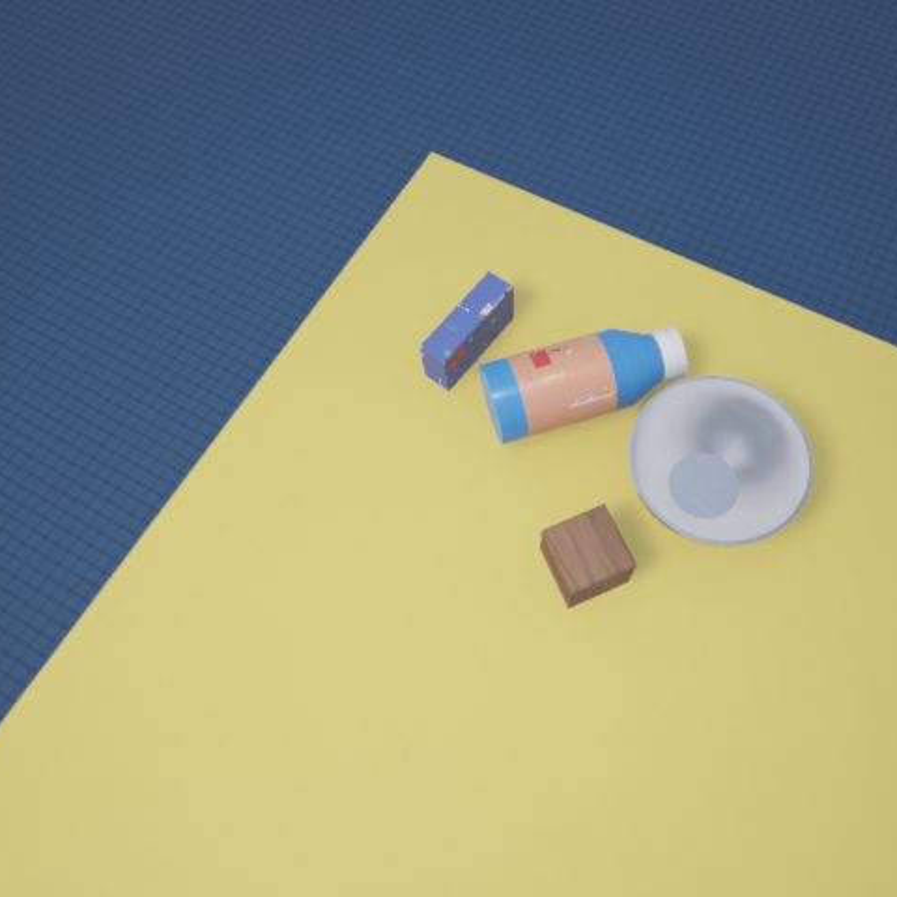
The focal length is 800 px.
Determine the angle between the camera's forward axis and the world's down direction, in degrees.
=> 24 deg.
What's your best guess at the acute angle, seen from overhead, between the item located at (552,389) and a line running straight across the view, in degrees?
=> 16 deg.
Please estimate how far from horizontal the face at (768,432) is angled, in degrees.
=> 61 deg.
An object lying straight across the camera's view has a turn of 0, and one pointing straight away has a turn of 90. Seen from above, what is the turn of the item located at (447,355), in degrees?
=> 51 deg.
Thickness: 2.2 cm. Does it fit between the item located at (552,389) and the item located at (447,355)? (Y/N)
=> N.
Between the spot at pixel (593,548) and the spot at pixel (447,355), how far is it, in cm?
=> 13.4 cm.
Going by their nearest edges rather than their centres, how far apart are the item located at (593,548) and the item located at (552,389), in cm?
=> 5.4 cm.
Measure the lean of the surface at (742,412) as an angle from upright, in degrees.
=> 29 deg.
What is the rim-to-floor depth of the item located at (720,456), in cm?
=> 4.1 cm.
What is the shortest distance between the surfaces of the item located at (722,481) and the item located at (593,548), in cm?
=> 1.7 cm.
